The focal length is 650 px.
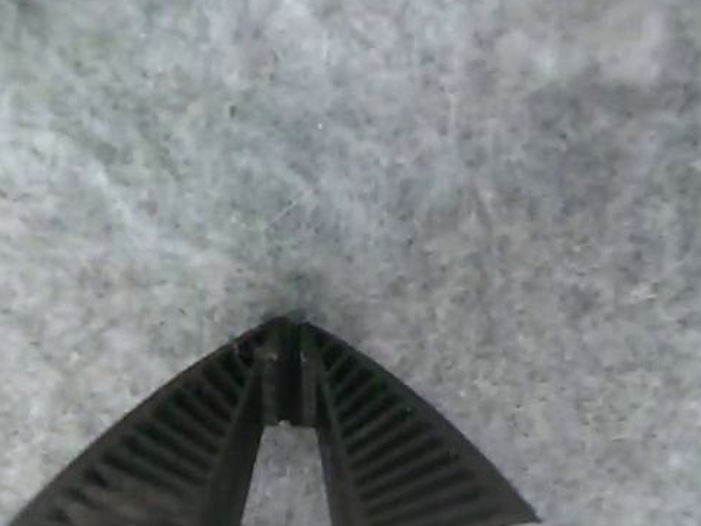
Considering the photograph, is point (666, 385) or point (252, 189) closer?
point (252, 189)

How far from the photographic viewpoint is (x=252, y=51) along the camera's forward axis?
10.5cm

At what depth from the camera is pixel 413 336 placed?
0.12 m

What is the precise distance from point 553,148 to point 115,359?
0.09m

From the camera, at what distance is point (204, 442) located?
0.311ft

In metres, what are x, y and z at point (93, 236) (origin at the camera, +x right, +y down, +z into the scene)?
(-0.043, -0.005, 0.110)

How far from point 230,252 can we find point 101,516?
0.05 metres

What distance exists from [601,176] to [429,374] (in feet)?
0.16

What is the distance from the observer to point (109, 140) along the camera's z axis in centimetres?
10.6

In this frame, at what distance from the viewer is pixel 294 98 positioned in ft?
0.35

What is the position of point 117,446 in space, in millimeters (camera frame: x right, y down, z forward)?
(-32, 25, 92)

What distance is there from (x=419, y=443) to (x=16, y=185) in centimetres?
7.6

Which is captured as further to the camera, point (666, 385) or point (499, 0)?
point (666, 385)

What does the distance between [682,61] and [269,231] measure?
0.08 meters

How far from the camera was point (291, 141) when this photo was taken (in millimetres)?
110

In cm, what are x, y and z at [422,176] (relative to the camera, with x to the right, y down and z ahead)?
(1.3, -1.5, 11.4)

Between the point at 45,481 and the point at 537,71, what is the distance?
11.5cm

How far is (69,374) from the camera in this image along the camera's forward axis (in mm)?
117

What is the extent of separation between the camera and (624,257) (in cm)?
12.3

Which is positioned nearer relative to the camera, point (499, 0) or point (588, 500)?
point (499, 0)

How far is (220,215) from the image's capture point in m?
0.11
